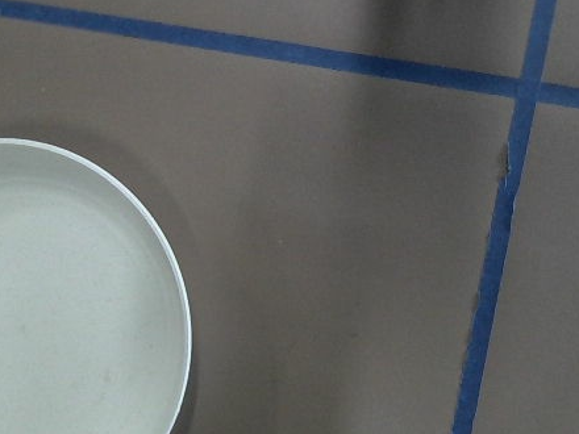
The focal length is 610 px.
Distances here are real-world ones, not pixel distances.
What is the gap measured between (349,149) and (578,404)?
173 millimetres

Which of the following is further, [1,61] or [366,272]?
[1,61]

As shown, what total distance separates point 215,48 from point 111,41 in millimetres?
58

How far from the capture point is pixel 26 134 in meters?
0.344

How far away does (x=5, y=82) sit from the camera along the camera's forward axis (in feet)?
1.133

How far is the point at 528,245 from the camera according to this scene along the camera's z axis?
0.990 ft

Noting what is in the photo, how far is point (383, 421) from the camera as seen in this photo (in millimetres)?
310

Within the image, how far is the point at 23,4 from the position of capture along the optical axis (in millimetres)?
344

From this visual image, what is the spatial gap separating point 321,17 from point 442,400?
8.16 inches

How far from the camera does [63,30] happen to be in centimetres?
34.1

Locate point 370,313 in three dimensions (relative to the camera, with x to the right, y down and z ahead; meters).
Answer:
(0.042, 0.050, 0.312)

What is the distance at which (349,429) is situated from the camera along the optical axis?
1.025ft

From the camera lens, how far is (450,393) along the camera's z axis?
30.5cm

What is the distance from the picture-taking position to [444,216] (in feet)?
1.010

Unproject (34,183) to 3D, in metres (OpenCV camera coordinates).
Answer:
(-0.136, -0.018, 0.332)

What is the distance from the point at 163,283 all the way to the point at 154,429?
76mm

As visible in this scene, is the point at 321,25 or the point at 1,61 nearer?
the point at 321,25

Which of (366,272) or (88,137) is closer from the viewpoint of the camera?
(366,272)

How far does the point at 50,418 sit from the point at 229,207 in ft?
0.498

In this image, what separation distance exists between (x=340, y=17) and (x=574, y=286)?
0.181 m

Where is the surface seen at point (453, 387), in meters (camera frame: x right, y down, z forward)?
(0.084, 0.087, 0.305)
